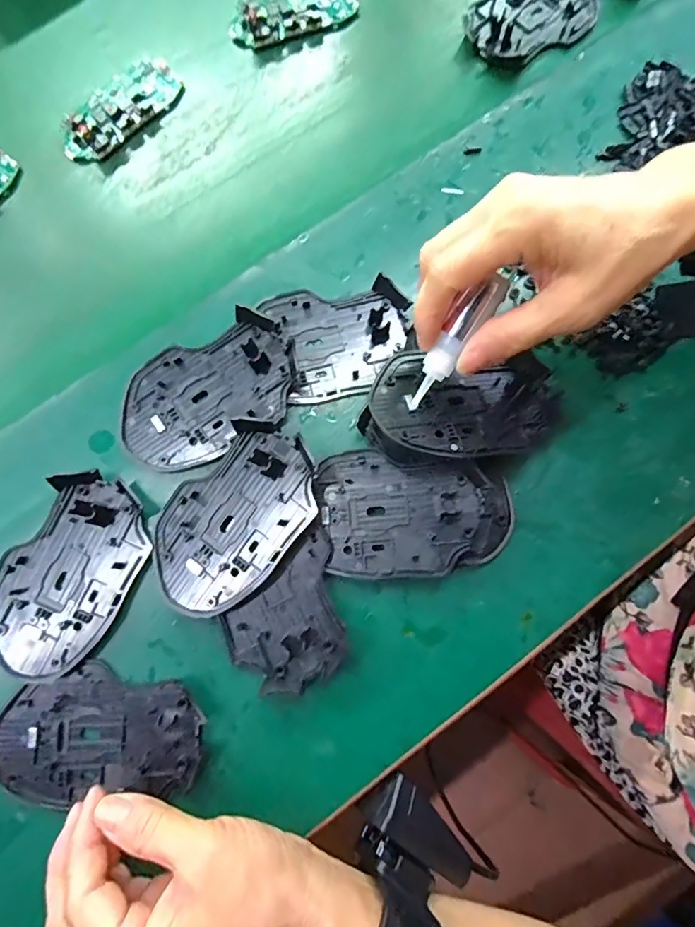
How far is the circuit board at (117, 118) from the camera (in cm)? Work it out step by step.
Edge pixels: (64, 153), (172, 71)
Actual size ≈ 9.9 cm
Size in the image = √((172 − 64)² + (153 − 71)²) = 136 px
Focal length ≈ 490 px
Depth = focal length × actual size / size in the image = 490 × 9.9 / 136 = 35.7 cm
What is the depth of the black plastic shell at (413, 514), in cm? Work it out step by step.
Edge pixels: (319, 512), (513, 512)
Actual size ≈ 11.2 cm
Size in the image = 513 − 319 = 194 px
Depth = focal length × actual size / size in the image = 490 × 11.2 / 194 = 28.3 cm
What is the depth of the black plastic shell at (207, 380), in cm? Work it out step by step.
Edge pixels: (123, 442), (288, 348)
Actual size ≈ 11.6 cm
Size in the image = √((288 − 123)² + (442 − 348)²) = 190 px
Depth = focal length × actual size / size in the image = 490 × 11.6 / 190 = 29.9 cm
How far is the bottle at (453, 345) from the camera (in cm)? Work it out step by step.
Edge pixels: (501, 274), (407, 404)
Actual size ≈ 8.5 cm
Size in the image = √((501 − 407)² + (404 − 274)²) = 160 px
Depth = focal length × actual size / size in the image = 490 × 8.5 / 160 = 26.0 cm
